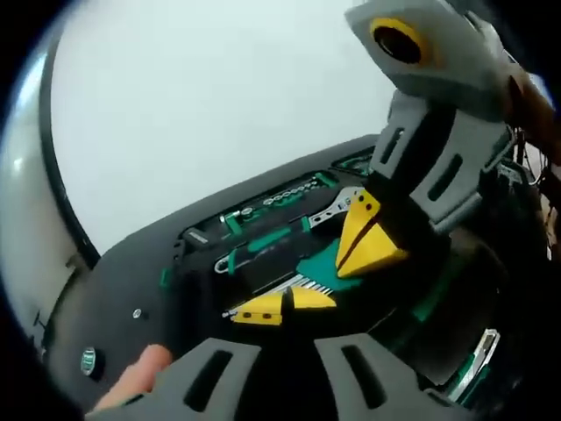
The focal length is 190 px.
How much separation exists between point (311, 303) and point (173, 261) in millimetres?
198

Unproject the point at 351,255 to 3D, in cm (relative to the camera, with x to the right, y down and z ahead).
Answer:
(4.2, 2.8, 10.8)

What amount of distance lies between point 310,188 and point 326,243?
13.6cm

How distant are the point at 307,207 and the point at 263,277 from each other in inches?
4.46

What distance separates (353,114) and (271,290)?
2.457ft

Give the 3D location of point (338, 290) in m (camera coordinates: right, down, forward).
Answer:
(0.038, 0.056, 0.116)

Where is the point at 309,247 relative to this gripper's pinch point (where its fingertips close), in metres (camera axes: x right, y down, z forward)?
(0.026, -0.017, 0.040)

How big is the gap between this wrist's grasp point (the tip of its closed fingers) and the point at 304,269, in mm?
27

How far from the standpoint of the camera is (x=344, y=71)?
1.861ft

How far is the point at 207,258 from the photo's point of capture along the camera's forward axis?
0.191 metres

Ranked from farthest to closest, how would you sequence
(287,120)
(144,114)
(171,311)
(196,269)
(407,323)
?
(287,120), (144,114), (196,269), (171,311), (407,323)

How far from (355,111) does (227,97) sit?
504mm

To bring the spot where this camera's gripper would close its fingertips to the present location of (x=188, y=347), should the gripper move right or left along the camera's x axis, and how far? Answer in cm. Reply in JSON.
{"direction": "left", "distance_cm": 6.7}

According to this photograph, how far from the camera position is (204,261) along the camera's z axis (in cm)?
18.7

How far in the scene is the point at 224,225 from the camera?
0.824 ft

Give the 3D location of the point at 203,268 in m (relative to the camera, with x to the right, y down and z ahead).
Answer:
(-0.084, 0.062, 0.176)

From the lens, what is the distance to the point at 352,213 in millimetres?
117

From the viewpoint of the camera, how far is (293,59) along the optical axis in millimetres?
486

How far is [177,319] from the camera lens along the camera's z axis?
0.121 m

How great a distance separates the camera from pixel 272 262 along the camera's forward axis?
16.0 centimetres

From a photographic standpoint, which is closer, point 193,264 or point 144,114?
point 193,264

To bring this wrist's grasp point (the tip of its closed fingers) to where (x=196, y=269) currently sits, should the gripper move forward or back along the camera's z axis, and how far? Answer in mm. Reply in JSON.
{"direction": "forward", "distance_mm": 53}

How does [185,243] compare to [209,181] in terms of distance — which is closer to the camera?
[185,243]

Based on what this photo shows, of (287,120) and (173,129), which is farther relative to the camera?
(287,120)

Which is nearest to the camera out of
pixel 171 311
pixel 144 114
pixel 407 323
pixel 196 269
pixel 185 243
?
pixel 407 323

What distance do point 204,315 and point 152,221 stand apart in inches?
20.43

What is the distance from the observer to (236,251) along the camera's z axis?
190 millimetres
